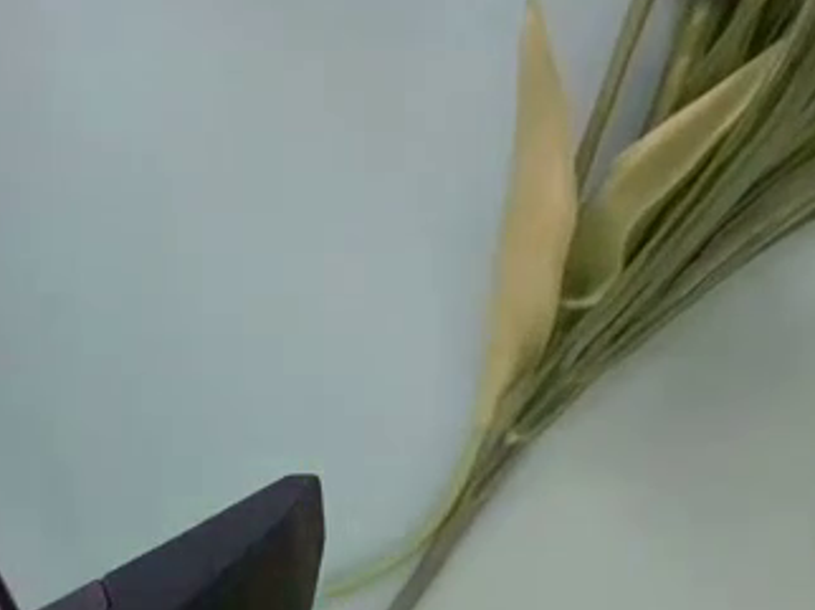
What movement along the gripper's own three axes takes its tips to the stem located at [641, 3]?
[a] right: 0.5 inches, up: 2.7 inches, forward: 3.7 inches [b] right: 0.5 inches, down: 2.7 inches, forward: 3.7 inches
[a]
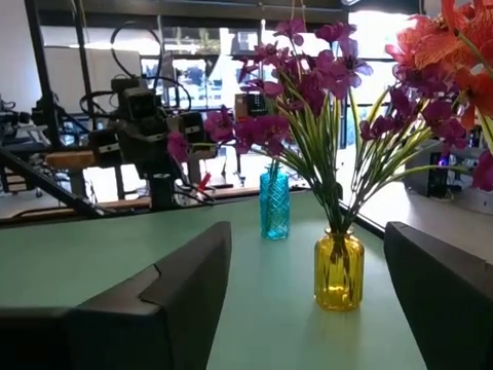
What movement along the gripper's own three axes takes its tips to the yellow vase located at [340, 248]?
[a] left: 2.0 inches, down: 5.9 inches, forward: 9.5 inches [b] left: 2.0 inches, up: 5.9 inches, forward: 9.5 inches [c] right: 2.0 inches, down: 5.9 inches, forward: 9.5 inches [d] right: 2.0 inches, up: 5.9 inches, forward: 9.5 inches
[c]
